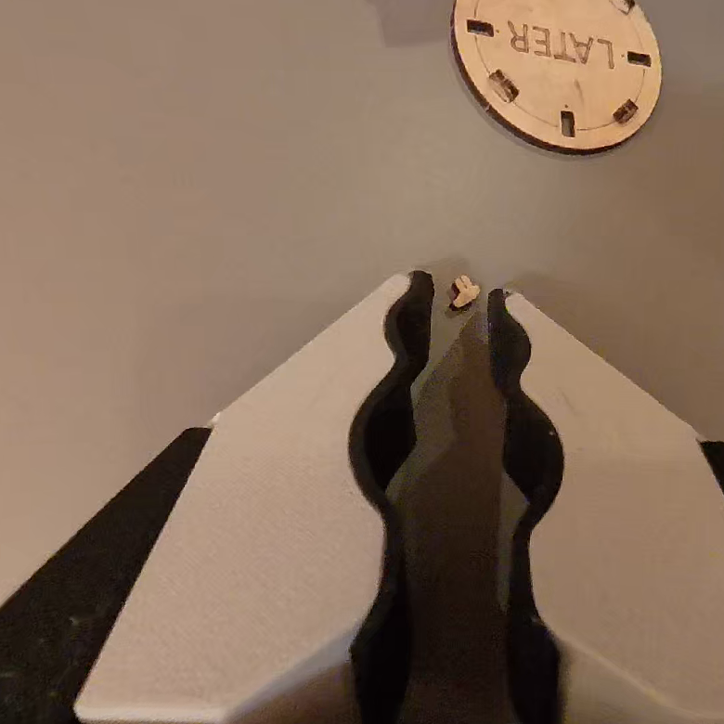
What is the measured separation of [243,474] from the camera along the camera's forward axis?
9.3 centimetres

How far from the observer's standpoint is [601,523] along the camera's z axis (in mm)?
80

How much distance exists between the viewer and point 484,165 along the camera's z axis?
0.162 m

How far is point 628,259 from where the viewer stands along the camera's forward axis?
164 mm

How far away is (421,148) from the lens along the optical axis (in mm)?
160

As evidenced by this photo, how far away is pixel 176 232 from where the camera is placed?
147mm

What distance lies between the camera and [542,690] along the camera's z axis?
73 mm
